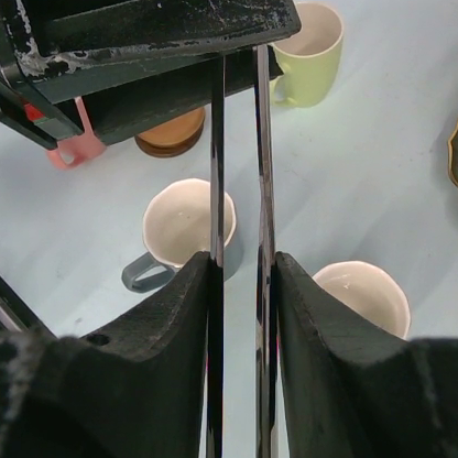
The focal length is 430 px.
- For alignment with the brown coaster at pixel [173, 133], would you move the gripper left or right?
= left
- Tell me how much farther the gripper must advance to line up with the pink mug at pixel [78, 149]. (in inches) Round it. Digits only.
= 12
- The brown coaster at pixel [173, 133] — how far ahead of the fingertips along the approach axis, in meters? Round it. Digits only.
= 0.32
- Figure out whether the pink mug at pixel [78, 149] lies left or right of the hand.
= left
